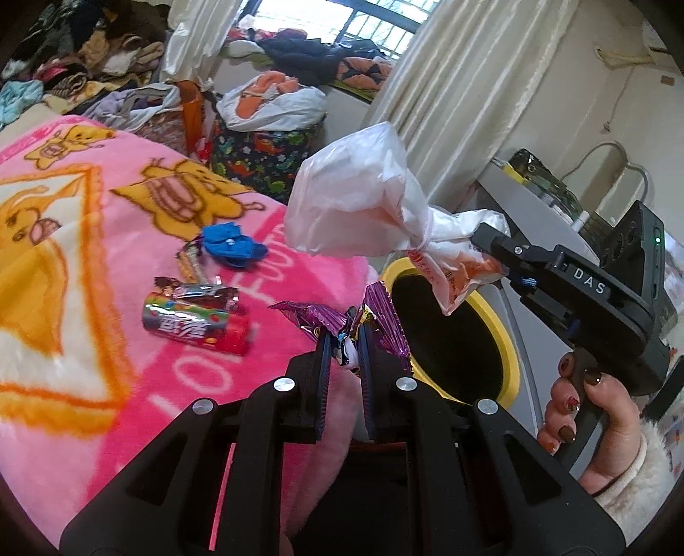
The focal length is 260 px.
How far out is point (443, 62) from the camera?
88.2 cm

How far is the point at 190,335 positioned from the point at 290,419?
0.501 ft

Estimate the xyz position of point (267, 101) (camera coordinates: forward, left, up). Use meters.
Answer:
(0.903, 0.311, 0.716)

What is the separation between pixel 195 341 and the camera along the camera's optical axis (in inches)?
7.13

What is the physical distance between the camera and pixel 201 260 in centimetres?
25.4

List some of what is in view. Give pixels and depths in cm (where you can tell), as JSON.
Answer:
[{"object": "grey cabinet", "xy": [526, 201], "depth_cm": 80.8}, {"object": "yellow-rimmed bin", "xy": [509, 342], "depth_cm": 37.0}, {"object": "pink cartoon blanket", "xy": [86, 257]}, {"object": "blue scrap", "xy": [233, 246], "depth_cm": 26.3}, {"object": "knotted white plastic bag", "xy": [359, 205]}, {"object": "crumpled purple foil wrapper", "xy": [381, 319], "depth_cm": 12.6}]

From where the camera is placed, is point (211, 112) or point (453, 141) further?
point (211, 112)

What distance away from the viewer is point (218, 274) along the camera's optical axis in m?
0.253

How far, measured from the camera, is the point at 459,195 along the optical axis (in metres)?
1.314

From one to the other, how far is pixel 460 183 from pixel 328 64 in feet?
3.159

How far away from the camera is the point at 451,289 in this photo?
172mm

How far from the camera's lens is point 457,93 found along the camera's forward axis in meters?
1.009

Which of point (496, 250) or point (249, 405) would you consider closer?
point (249, 405)

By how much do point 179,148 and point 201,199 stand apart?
3.919 ft

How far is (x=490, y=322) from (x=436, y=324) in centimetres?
10.4

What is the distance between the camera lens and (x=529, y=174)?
3.429 ft

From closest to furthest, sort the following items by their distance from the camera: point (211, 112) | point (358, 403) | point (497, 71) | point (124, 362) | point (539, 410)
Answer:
1. point (124, 362)
2. point (358, 403)
3. point (539, 410)
4. point (497, 71)
5. point (211, 112)

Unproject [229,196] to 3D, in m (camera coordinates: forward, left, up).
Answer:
(0.343, 0.161, 0.109)
